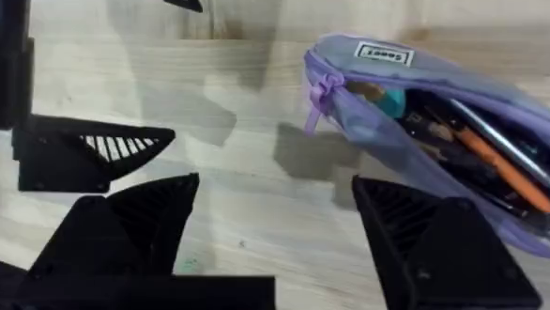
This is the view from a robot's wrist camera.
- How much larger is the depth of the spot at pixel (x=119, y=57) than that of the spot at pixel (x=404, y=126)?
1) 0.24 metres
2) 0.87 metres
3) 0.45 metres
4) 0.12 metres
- 4
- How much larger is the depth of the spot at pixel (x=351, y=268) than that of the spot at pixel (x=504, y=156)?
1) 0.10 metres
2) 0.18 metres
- 1
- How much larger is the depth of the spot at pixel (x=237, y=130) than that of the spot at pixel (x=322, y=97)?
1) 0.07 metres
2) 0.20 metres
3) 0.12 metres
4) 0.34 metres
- 3
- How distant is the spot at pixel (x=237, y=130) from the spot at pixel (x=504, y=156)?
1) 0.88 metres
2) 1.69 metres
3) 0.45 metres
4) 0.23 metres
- 4
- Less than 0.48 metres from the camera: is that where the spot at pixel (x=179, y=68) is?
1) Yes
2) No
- 1
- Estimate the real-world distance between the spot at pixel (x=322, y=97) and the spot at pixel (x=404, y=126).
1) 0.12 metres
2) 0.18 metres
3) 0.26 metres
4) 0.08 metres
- 4
